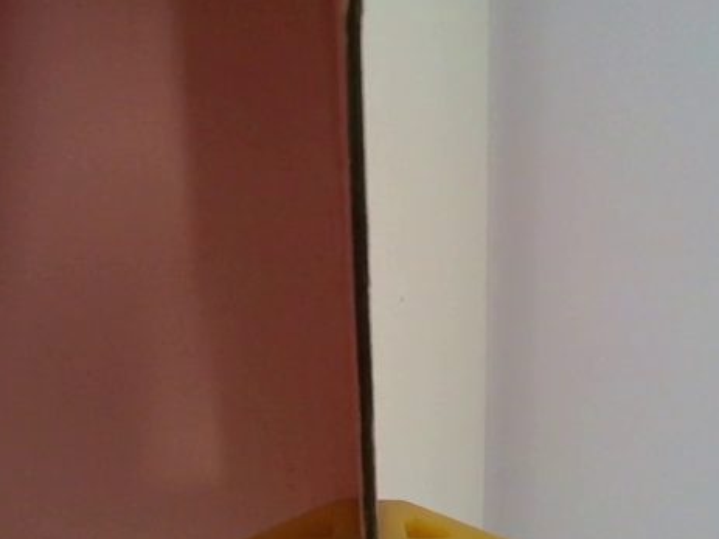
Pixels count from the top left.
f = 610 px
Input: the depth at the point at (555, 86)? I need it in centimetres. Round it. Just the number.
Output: 49
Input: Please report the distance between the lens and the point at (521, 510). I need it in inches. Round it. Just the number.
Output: 22
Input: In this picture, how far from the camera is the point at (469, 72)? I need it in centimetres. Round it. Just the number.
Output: 42
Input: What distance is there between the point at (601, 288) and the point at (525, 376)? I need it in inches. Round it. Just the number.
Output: 4
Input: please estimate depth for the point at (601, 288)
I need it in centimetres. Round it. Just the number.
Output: 49
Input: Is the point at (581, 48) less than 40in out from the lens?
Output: yes
